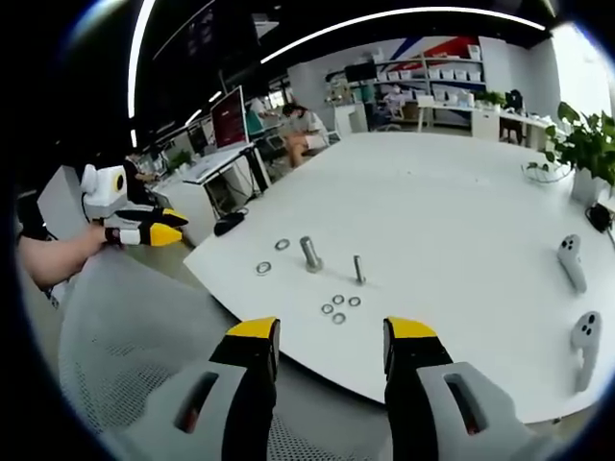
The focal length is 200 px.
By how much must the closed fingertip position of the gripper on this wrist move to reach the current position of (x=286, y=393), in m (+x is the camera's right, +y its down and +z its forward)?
(-0.058, 0.157, 0.072)

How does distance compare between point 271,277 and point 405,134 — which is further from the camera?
point 405,134

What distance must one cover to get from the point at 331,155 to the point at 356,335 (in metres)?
0.825

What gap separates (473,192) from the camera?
1.401 feet

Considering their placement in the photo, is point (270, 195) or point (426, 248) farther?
point (270, 195)

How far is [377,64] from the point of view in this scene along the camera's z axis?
4029 millimetres

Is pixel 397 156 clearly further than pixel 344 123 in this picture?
No

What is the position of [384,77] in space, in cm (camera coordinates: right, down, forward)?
(167.0, -414.9, 415.8)

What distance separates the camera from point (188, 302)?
31.1cm

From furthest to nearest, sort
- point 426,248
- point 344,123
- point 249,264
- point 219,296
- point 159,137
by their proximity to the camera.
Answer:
point 159,137, point 344,123, point 249,264, point 219,296, point 426,248

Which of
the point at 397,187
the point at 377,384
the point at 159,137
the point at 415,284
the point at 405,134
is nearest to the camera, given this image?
the point at 377,384

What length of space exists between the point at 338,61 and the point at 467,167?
5766mm

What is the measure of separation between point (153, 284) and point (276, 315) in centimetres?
23.0

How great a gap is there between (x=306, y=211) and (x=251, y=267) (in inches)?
8.38

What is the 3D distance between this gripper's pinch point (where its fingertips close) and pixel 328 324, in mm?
167

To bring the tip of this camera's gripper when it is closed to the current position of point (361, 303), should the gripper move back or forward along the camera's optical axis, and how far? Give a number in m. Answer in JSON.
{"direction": "forward", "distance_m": 0.161}

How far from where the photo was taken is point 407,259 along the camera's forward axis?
0.330 meters

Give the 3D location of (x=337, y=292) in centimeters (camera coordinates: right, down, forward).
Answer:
(2.4, 9.9, 31.6)

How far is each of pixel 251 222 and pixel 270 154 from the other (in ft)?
10.985

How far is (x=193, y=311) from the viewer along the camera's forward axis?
30.1 centimetres

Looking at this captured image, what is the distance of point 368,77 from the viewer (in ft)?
10.095

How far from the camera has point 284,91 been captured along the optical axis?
459.4 centimetres

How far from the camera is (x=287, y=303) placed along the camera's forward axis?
1.053ft

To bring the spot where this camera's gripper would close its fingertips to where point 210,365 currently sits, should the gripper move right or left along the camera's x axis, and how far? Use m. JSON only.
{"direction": "left", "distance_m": 0.053}

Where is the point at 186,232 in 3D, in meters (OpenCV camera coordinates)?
(-1.556, 0.024, 1.956)

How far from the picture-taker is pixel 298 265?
1.273ft

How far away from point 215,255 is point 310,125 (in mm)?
2288
